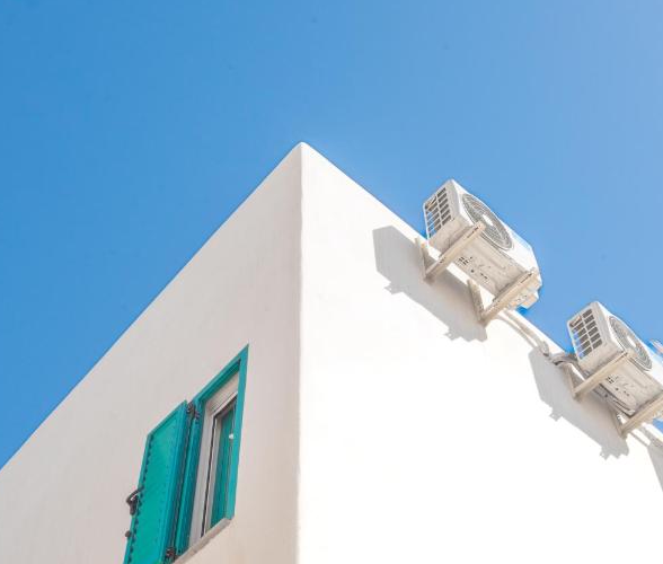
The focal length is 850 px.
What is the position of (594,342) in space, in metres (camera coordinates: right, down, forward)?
(1.79, 0.41, 5.85)

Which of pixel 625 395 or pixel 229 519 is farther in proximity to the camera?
pixel 625 395

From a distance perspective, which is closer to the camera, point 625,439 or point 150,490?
point 150,490

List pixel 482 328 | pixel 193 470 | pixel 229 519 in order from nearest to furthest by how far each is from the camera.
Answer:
pixel 229 519 → pixel 193 470 → pixel 482 328

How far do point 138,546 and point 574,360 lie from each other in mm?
3241

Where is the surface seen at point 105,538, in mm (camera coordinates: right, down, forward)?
(-1236, 1402, 4530)

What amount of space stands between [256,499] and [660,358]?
3920 mm

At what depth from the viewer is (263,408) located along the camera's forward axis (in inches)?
145

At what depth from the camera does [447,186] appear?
18.2ft

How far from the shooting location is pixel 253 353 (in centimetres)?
414

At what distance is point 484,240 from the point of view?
5282mm

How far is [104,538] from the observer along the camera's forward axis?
179 inches

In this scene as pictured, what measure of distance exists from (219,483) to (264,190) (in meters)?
2.12

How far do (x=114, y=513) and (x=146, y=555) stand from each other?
95 centimetres

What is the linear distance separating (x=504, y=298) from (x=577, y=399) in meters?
0.95

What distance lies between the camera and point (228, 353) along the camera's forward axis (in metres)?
4.43

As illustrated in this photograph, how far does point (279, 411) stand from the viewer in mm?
3546

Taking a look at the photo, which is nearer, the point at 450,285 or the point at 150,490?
the point at 150,490

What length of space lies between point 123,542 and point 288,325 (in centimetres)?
148

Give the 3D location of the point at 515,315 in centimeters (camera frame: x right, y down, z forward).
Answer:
(122, 22, 570)

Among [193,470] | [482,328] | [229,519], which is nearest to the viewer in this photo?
[229,519]

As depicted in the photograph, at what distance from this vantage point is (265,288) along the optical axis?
4.46 meters

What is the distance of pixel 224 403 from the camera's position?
14.1ft
